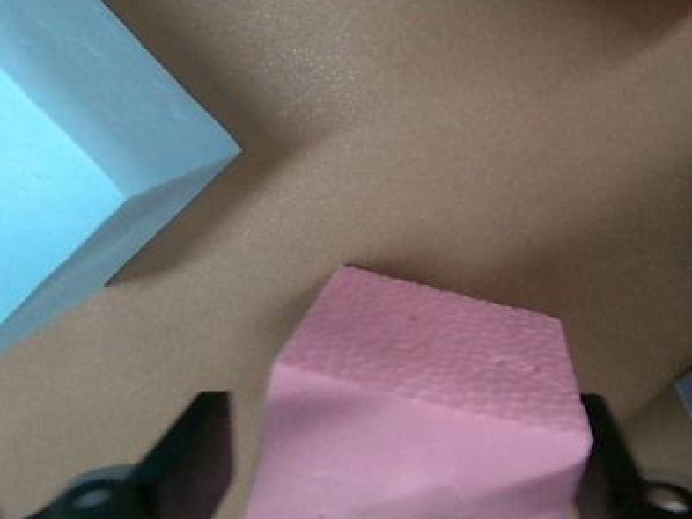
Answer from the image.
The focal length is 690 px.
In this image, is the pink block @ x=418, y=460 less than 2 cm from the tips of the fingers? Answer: No.
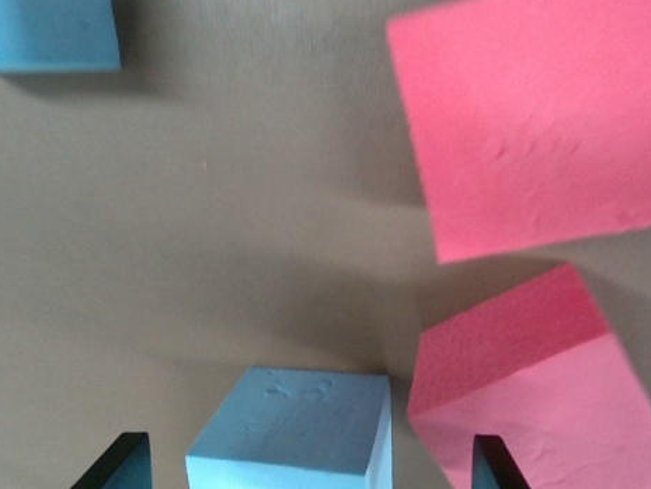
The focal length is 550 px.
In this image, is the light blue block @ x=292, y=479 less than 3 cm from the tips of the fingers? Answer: Yes.
